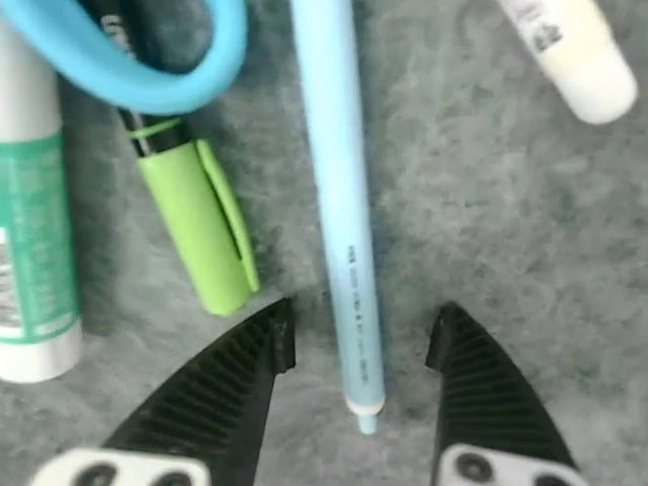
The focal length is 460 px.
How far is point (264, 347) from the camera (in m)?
0.11
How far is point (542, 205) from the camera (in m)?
0.11
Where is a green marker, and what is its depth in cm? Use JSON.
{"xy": [197, 223], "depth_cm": 10.1}
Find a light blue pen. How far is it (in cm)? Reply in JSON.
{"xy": [339, 204], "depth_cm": 10.1}
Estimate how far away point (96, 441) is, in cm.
14.6
